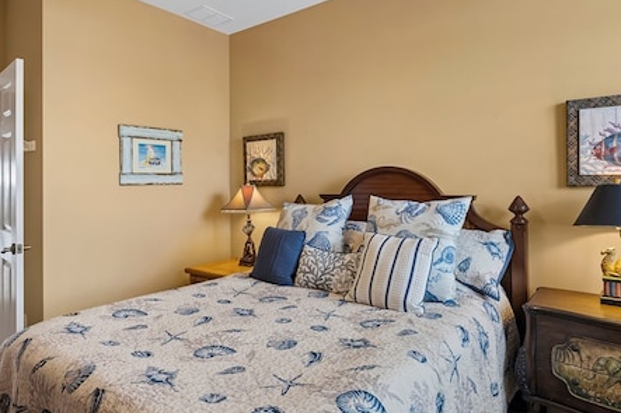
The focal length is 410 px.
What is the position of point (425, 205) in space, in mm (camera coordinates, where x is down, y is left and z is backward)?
(-15, -660, -2406)

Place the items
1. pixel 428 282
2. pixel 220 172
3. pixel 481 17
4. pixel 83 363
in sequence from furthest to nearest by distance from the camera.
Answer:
pixel 220 172
pixel 481 17
pixel 428 282
pixel 83 363

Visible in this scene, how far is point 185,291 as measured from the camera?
91.7 inches

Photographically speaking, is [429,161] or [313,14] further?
[313,14]

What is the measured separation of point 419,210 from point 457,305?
1.90 feet

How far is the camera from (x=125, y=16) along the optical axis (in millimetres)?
2973

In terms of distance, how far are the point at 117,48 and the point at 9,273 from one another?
1749mm

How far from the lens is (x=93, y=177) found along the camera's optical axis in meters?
2.84

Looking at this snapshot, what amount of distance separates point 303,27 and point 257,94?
28.6 inches

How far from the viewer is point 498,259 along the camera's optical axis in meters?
2.27

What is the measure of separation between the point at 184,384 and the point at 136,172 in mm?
2226

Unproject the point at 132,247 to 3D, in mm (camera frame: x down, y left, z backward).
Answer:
(309, 1382, -3119)

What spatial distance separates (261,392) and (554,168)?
2032mm

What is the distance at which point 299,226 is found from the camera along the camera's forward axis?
2.71 m

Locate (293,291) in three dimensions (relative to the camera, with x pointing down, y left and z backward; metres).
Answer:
(0.48, 0.10, -2.35)

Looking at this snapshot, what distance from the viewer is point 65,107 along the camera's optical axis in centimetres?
265

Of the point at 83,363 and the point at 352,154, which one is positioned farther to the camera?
the point at 352,154

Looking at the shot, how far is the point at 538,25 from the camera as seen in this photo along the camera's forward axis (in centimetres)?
235

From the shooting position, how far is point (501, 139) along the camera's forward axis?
250 cm

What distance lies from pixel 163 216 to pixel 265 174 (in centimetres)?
94

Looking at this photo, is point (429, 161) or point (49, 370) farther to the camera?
point (429, 161)

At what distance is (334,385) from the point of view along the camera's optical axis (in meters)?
1.27

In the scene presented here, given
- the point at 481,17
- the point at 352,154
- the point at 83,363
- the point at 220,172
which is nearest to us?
the point at 83,363
